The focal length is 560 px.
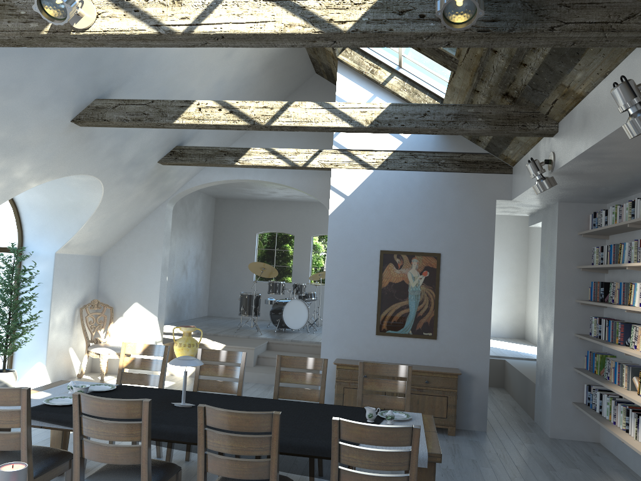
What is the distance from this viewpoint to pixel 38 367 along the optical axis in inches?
297

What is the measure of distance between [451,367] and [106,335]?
17.0 ft

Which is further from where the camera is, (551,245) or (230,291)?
(230,291)

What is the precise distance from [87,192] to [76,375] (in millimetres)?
2923

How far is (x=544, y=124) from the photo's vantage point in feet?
15.8

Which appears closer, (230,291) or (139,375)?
(139,375)

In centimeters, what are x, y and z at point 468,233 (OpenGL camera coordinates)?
(180, 8, -676)

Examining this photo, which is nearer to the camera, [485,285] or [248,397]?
[248,397]

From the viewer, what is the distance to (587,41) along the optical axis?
9.83ft

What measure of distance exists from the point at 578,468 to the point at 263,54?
5.78 metres

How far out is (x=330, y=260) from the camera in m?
6.97

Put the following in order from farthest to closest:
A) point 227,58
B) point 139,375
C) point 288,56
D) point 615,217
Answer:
point 288,56
point 227,58
point 615,217
point 139,375

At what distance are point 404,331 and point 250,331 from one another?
4965mm

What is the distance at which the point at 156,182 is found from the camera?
7911 mm

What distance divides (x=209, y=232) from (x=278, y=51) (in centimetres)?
724

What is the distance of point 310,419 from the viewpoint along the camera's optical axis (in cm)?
388

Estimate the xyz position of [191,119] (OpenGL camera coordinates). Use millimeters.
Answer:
(-1221, 1143, -5268)

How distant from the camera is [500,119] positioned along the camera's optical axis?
4.86 m

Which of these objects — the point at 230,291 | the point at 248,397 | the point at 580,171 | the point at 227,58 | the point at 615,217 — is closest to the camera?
the point at 248,397

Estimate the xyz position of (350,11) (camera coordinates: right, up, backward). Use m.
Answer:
(0.16, 1.27, -3.07)

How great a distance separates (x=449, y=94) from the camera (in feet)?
19.0

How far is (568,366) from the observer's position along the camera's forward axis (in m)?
6.50

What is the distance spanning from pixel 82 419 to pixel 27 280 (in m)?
4.84
